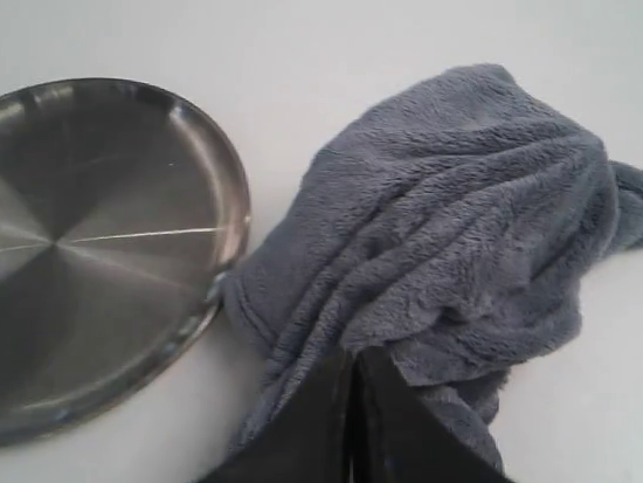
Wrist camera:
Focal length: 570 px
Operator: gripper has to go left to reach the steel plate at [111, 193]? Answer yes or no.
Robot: Yes
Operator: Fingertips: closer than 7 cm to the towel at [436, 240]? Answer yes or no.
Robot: No
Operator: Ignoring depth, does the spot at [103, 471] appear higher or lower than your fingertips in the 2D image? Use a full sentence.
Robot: The spot at [103, 471] is lower in the 2D image.
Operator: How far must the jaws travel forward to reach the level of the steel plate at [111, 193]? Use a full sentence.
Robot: The along-axis distance from the fingertips to the steel plate at [111, 193] works out to 11.2 in.
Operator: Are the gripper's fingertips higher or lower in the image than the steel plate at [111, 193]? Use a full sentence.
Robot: In the image, the gripper's fingertips appear lower than the steel plate at [111, 193].
